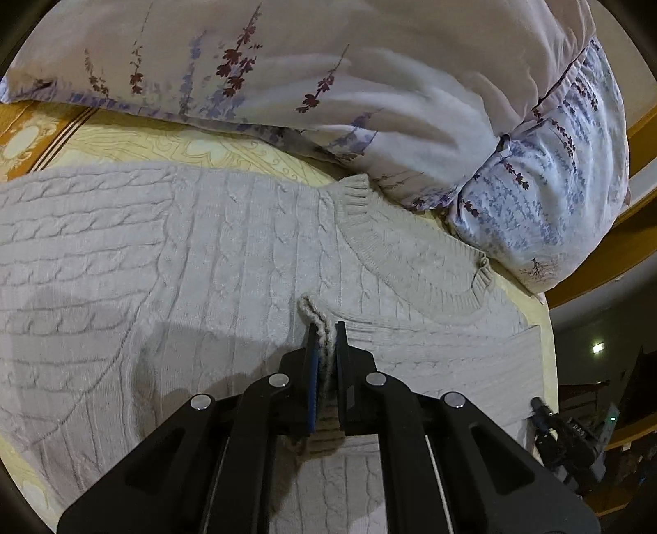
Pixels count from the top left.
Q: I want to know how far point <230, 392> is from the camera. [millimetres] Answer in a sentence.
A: From the lens, point <230, 392> is about 89 millimetres away.
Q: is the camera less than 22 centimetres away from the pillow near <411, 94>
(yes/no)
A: yes
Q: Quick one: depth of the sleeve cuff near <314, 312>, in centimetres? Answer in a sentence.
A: The camera sees the sleeve cuff near <314, 312> at a depth of 12.4 centimetres.
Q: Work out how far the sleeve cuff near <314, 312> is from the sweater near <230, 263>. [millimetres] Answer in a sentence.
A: The distance separating the sleeve cuff near <314, 312> and the sweater near <230, 263> is roughly 47 millimetres.
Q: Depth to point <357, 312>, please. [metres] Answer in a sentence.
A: In camera coordinates, point <357, 312> has a depth of 0.142 metres.
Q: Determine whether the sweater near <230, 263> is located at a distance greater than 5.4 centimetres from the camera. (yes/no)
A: yes
